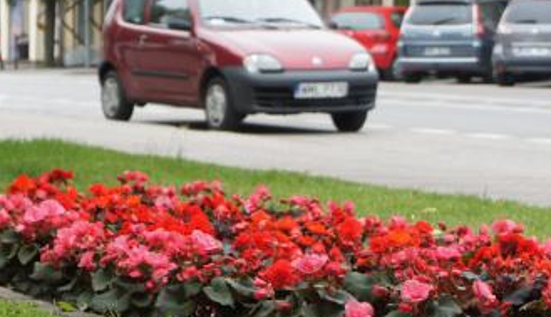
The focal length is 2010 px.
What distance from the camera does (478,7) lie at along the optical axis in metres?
39.2

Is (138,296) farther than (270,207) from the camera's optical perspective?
No

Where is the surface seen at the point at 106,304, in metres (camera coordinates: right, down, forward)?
(-0.57, 0.49, 6.70)

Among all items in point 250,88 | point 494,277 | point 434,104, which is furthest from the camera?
point 434,104

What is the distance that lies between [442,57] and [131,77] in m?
17.1

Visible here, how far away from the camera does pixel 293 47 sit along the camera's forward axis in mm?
20832

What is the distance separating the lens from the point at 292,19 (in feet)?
72.0

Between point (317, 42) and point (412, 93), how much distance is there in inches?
502

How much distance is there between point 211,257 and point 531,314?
44.2 inches

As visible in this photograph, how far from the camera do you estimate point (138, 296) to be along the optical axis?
22.1 ft

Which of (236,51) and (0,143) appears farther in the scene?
(236,51)

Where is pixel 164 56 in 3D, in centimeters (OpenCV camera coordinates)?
(-122, -113, 2215)

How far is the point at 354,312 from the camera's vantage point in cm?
615

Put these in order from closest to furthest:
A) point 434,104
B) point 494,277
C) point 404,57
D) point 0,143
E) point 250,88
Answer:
1. point 494,277
2. point 0,143
3. point 250,88
4. point 434,104
5. point 404,57

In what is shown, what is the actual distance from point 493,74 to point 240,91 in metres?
18.9

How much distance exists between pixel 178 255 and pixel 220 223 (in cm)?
124

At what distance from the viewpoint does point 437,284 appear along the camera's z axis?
6427mm

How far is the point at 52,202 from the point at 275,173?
567cm

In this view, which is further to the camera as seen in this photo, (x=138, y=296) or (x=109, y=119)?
(x=109, y=119)

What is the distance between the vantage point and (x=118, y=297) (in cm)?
675

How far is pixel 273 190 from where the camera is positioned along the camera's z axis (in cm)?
1213

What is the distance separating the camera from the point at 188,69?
21725 millimetres

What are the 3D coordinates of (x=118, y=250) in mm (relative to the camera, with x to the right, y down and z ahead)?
(-544, 318, 6930)
